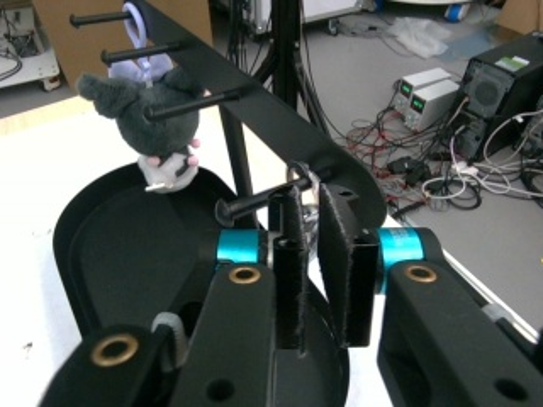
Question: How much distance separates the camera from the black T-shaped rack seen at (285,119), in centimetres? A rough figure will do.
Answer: Roughly 14 cm from the viewpoint.

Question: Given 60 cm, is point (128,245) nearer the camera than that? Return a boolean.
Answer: true

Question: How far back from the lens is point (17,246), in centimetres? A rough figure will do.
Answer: 34 cm, roughly.

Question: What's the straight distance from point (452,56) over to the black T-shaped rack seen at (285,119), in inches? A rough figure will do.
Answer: ~88 in

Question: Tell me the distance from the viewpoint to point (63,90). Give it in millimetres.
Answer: I'd say 1776 mm.

